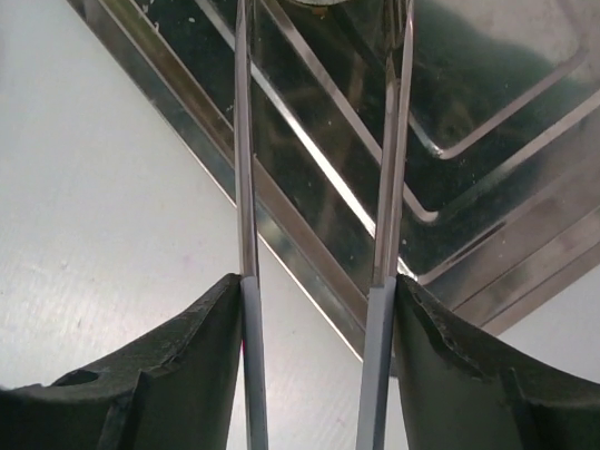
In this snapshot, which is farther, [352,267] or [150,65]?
[352,267]

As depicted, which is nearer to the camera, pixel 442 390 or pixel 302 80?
pixel 442 390

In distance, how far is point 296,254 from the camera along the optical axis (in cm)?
22.9

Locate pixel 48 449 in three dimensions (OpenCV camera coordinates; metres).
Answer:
(-0.024, 0.022, 0.047)

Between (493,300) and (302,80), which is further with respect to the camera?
(493,300)

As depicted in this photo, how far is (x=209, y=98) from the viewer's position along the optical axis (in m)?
0.213

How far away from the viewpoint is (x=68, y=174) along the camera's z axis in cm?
21.9

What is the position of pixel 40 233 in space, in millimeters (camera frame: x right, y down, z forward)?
(-118, 4, 225)

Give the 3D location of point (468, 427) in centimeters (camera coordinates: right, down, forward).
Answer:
(2.5, 3.0, 6.9)

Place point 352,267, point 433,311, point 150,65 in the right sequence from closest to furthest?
point 433,311 < point 150,65 < point 352,267

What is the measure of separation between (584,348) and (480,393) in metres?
0.226

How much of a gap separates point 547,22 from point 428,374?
7.39 inches

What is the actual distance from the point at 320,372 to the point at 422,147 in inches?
4.84

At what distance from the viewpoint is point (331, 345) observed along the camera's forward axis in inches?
9.51

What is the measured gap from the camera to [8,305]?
0.232 metres

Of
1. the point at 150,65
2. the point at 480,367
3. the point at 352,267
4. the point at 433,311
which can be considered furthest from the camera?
the point at 352,267

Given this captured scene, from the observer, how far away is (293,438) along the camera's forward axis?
0.252 meters

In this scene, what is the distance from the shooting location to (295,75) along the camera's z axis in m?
0.212

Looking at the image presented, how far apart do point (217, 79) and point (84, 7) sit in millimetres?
60

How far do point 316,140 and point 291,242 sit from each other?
48 mm

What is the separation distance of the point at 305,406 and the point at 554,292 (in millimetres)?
140

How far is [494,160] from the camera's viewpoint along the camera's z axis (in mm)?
223

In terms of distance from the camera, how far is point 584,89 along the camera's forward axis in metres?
0.216
